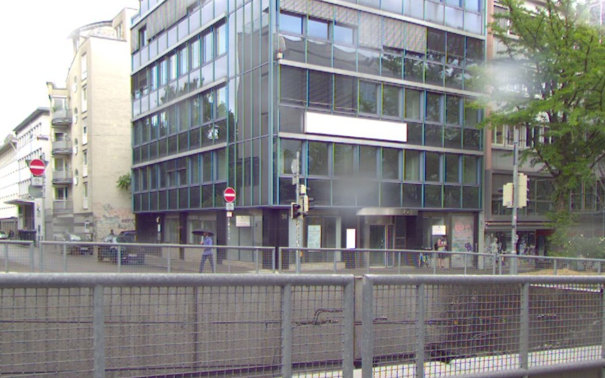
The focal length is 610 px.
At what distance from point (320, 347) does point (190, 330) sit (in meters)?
3.23

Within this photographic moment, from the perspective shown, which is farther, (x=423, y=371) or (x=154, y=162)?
(x=154, y=162)

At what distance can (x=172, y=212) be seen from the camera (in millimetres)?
37126

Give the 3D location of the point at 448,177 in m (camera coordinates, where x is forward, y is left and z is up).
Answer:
(34.90, -7.95, 0.54)

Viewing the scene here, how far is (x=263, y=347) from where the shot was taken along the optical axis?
1254cm

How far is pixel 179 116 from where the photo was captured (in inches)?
1409

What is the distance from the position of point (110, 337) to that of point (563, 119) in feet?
84.6

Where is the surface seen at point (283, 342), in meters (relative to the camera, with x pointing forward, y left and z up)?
(12.80, 0.41, -3.12)

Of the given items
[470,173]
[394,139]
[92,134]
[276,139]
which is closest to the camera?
[276,139]

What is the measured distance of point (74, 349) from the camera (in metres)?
10.2

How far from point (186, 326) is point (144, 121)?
3003 cm

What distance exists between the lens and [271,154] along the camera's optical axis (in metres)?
27.4

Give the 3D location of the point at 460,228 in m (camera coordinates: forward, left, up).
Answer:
(35.74, -8.82, -2.24)

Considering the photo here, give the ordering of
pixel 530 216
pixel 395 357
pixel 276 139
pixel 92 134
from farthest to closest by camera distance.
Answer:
pixel 92 134 → pixel 530 216 → pixel 276 139 → pixel 395 357

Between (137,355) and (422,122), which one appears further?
(422,122)

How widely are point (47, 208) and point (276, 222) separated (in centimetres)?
5010

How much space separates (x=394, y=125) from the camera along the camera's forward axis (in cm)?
3201

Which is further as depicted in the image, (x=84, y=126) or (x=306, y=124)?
(x=84, y=126)

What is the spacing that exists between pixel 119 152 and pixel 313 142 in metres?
27.0

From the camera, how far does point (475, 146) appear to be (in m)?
35.9

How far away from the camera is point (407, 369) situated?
14.9 meters

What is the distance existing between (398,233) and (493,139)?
28.4ft

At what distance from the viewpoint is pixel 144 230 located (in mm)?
42209
